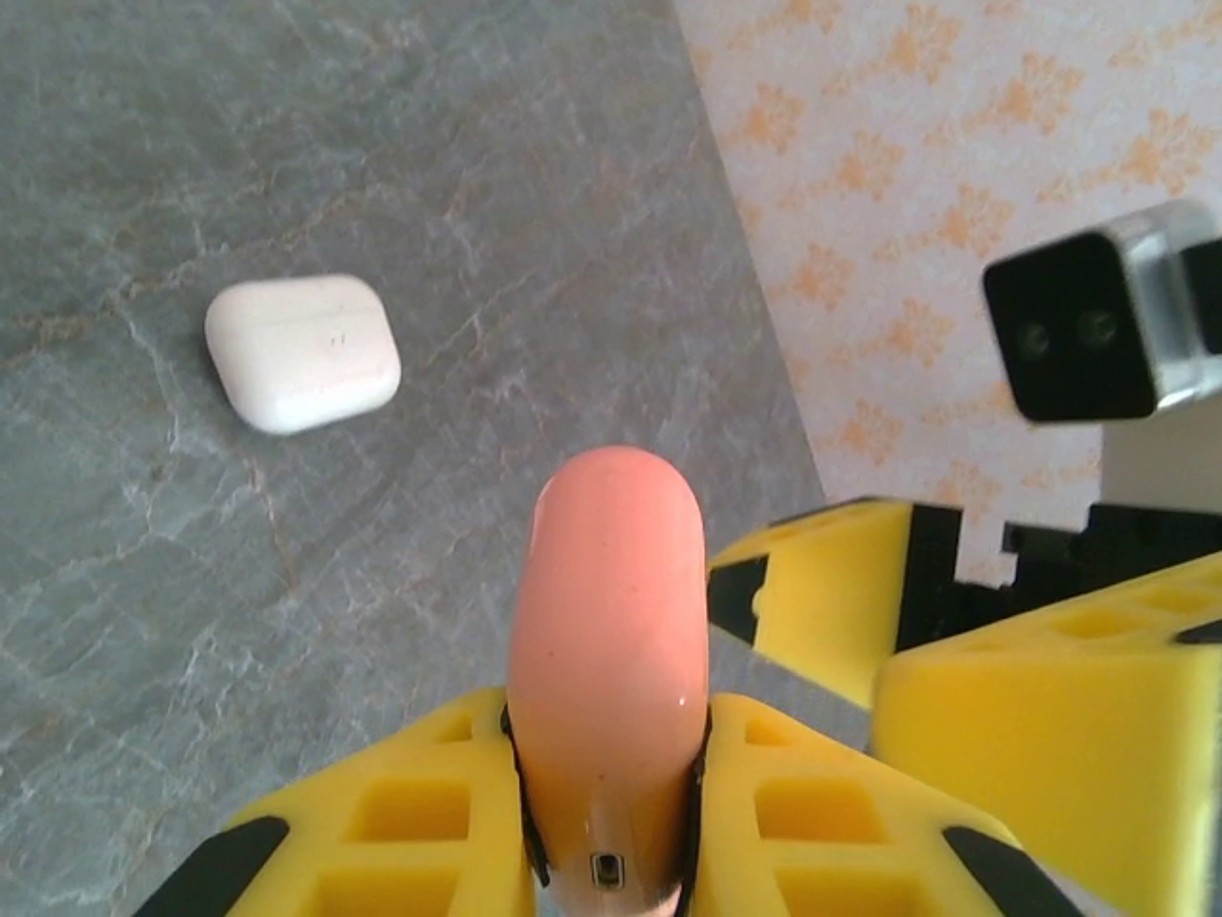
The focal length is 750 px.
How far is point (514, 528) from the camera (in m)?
0.31
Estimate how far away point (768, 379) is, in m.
0.58
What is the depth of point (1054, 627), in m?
0.10
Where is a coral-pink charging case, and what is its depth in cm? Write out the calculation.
Pixel: (608, 595)
Endpoints: (509, 672), (706, 692)
Size in the image = sqrt((706 - 509)^2 + (692 - 672)^2) = 198 px
Actual size: about 1.9 cm
Depth = focal length * actual size / size in the image = 750 * 1.9 / 198 = 7.2 cm
